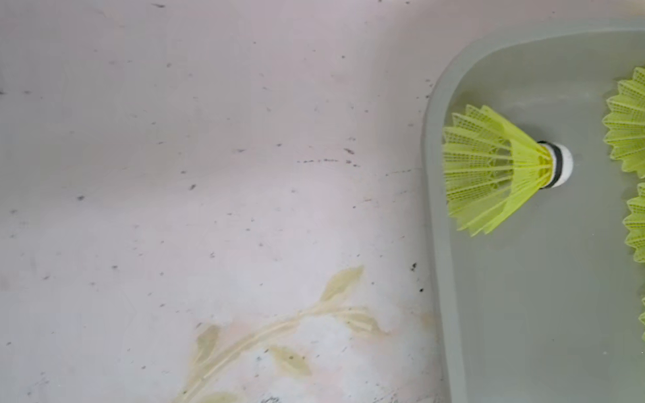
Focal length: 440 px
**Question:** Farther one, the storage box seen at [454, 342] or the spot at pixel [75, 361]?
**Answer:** the spot at pixel [75, 361]

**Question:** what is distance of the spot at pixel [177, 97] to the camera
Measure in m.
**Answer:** 0.260 m

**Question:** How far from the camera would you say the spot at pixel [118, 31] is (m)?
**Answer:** 0.262 m

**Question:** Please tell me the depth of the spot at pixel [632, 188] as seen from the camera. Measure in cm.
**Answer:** 26.7 cm

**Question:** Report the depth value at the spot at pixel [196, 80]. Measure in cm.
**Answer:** 26.1 cm

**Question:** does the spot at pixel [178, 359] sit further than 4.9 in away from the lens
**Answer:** yes

